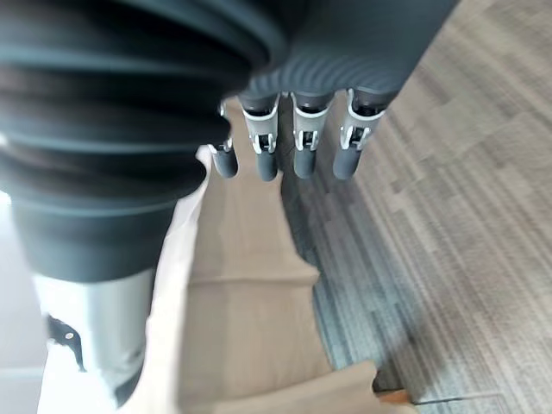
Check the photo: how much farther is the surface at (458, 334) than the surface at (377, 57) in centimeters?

43.6 cm

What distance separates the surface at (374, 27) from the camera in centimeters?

7.4 cm

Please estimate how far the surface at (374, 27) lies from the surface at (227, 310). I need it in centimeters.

39.5 cm

